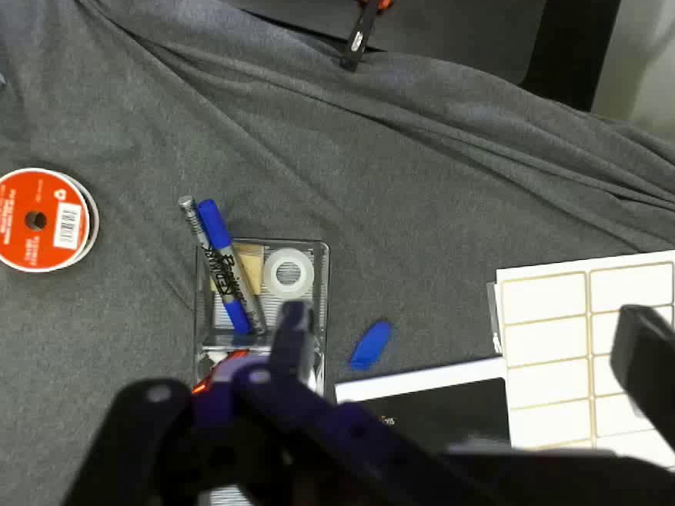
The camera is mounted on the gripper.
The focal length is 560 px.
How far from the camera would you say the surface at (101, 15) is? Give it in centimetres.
About 55.7 cm
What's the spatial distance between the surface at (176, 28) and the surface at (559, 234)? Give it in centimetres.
About 45.6 cm
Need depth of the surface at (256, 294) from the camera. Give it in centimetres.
About 57.4 cm
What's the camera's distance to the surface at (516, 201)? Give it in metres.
About 0.617 m
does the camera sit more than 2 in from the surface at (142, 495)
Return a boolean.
True
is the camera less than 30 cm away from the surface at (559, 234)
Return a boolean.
False
